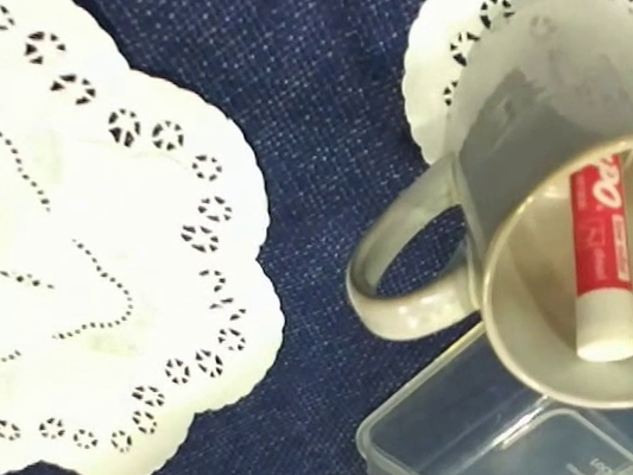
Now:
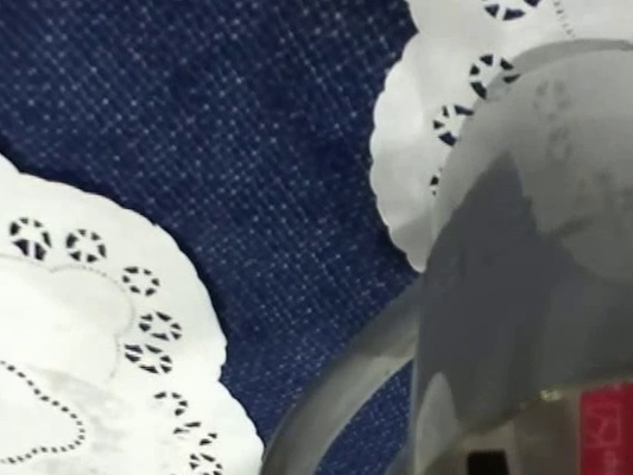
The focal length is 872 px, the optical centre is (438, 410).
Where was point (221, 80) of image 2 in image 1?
[298, 4]
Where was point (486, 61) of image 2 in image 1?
out of view
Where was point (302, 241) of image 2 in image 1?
[340, 138]
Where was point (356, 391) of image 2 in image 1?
[405, 228]
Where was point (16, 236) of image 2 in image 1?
[112, 125]
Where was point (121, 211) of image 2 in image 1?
[204, 106]
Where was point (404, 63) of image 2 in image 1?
out of view
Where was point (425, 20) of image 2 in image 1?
out of view
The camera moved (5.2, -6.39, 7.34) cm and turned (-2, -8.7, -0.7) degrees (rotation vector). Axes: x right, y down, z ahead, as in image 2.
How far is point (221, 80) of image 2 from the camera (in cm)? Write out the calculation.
Match in image 1: (298, 4)
Lens distortion: small
Without the rotation = (298, 4) rotated by (2, 8.7, 0.7) degrees = (436, -29)
Shift in x = 436 − 221 = 215 px
Pixels from centre = 436 − 438 = -2 px
Depth = (focal length × move right − pixels from centre × move ahead) ÷ shift = (872 × 5.2 − (-2) × 7.34) ÷ 215 = (4534.4 − (-14.68)) ÷ 215 = 4549.08 ÷ 215 = 21.2 cm
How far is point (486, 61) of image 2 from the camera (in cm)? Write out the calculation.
Match in image 1: out of view, so can't triangulate
Depth by eye ≈ 20.3 cm
